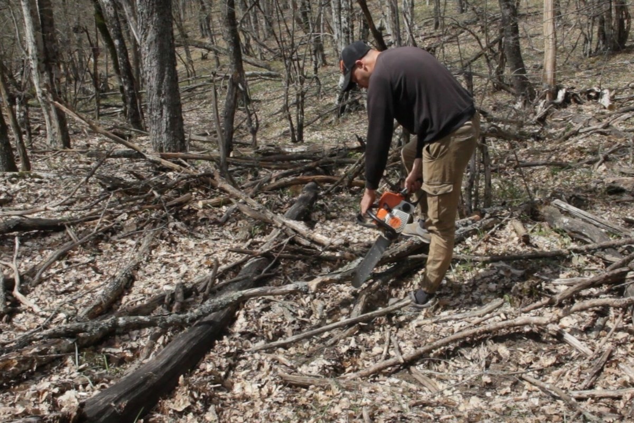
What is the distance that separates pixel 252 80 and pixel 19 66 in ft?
24.1

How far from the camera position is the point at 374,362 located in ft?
12.8

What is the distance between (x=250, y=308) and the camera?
4.45m

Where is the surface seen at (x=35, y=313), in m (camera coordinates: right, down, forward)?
(-2.43, 0.88, 4.51)

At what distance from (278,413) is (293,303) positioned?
1170 mm

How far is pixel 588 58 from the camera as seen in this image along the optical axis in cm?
1347

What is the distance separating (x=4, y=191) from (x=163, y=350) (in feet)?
14.4

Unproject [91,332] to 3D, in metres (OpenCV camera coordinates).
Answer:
(-1.72, 0.92, 3.99)

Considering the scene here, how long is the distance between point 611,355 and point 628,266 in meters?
0.83

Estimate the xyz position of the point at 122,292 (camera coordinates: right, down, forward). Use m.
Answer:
(-1.78, 0.74, 4.79)

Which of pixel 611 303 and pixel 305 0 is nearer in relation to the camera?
pixel 611 303

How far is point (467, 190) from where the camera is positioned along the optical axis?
5.37 m

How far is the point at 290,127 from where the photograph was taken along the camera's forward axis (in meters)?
9.73

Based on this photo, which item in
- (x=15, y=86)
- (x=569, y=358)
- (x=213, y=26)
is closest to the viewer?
(x=569, y=358)

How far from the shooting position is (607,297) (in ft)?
13.1

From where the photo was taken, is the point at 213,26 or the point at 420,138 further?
the point at 213,26

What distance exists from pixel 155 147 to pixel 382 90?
478 cm

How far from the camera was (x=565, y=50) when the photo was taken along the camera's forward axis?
12867mm

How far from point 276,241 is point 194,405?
2045 millimetres

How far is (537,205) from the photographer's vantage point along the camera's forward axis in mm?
5414

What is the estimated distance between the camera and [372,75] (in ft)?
11.9

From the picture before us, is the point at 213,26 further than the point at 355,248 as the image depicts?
Yes

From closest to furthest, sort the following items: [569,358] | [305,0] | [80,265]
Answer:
[569,358] < [80,265] < [305,0]
